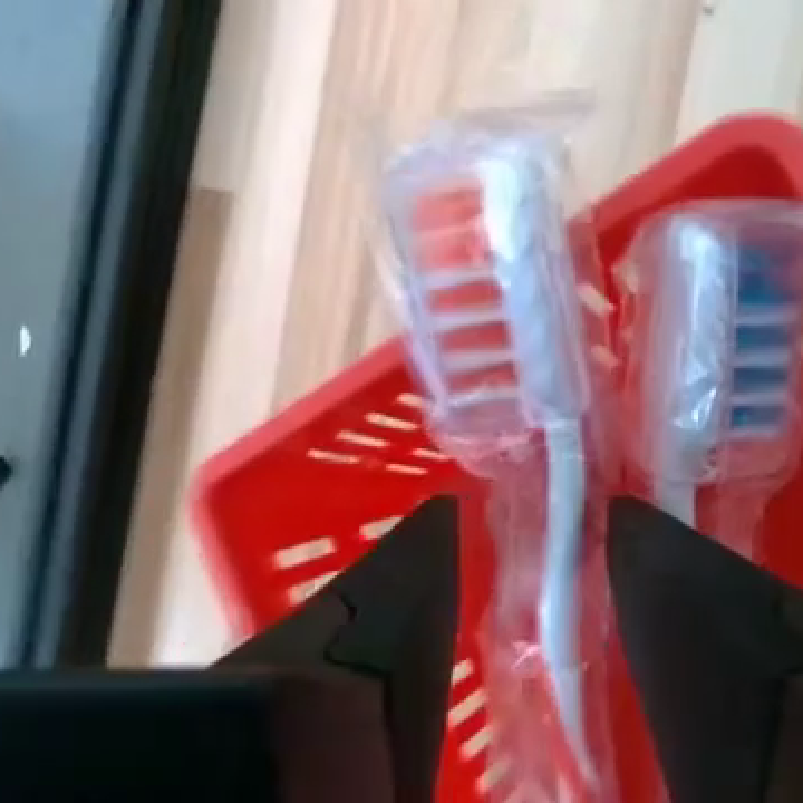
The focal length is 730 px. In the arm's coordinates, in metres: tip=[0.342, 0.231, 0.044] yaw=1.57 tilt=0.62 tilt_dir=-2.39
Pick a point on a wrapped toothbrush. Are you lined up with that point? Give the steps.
Wrapped toothbrush: pixel (500, 335)
Where the gripper would land if lowered vertically: (538, 534)
Offset right in the image ≈ 0.003 m
Offset up in the image ≈ 0.026 m
Image right, in the arm's axes = (cos(yaw), sin(yaw)) = (cos(1.57), sin(1.57)) = (0.001, 1.000)
Image up, in the arm's axes = (-sin(yaw), cos(yaw)) = (-1.000, 0.001)
Move = offset right × image right + offset up × image up = 0.003 × (0.001, 1.000) + 0.026 × (-1.000, 0.001) = (-0.026, 0.003) m
Target = tip + move = (0.342, 0.231) + (-0.026, 0.003) = (0.316, 0.234) m
Length of the move = √((-0.026)² + 0.003²) = 0.026 m
Lined up (within 0.02 m)? 0.026 ≥ 0.02, so no
